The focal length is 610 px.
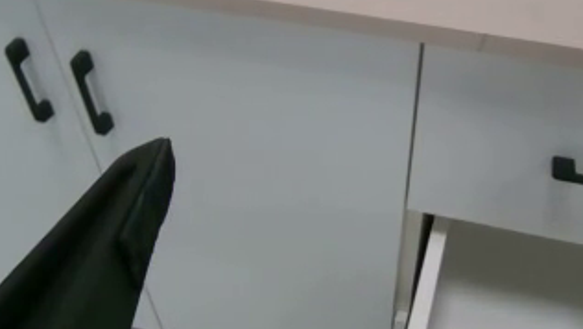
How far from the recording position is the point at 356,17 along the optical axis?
0.51 m

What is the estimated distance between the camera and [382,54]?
54.2 centimetres

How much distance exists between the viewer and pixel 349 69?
0.56 meters

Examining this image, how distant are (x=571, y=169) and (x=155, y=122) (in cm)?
44.4

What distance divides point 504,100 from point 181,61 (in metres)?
0.32

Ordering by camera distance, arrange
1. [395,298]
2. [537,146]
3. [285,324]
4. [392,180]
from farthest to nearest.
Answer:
[285,324] > [395,298] > [392,180] > [537,146]

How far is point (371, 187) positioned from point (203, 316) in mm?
430

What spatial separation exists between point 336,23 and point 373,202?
0.23 metres

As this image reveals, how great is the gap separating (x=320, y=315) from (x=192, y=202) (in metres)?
0.24

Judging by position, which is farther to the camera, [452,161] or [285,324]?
[285,324]

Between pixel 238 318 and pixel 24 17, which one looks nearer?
pixel 24 17

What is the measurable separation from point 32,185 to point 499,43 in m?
0.66

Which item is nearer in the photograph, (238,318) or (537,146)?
(537,146)

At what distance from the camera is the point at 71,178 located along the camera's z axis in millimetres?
824

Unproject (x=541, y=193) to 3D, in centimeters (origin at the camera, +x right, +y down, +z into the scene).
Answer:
(25.2, 2.9, 58.1)

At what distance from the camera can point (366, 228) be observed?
0.70 m

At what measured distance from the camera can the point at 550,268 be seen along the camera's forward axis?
78.8 centimetres

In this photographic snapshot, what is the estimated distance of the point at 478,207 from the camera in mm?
621

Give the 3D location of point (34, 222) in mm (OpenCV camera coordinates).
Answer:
(-372, 87, 930)

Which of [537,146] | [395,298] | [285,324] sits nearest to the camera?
[537,146]

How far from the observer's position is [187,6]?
0.56m

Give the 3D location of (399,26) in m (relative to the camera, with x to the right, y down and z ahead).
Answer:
(0.091, -0.114, 0.505)

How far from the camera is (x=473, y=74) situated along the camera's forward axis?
52.3 centimetres
